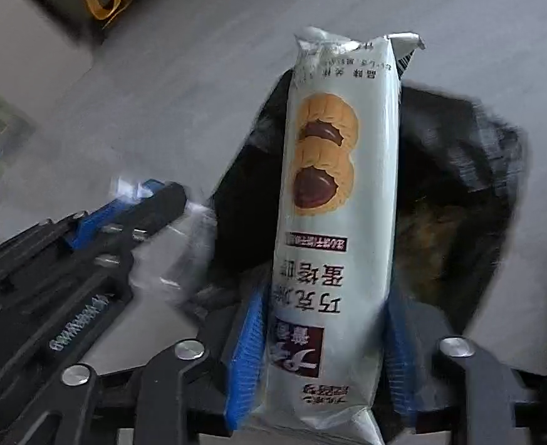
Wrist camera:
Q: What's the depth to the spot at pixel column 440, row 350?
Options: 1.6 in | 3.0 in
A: 3.0 in
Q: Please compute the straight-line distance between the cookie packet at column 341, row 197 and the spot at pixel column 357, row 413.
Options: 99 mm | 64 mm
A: 64 mm
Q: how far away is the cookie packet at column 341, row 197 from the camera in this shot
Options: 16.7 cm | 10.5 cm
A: 10.5 cm
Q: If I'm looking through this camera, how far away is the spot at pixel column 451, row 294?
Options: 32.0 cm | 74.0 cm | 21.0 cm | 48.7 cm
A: 32.0 cm
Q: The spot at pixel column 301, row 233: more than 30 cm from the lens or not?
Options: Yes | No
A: No
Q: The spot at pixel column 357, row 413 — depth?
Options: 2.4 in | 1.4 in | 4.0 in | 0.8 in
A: 4.0 in
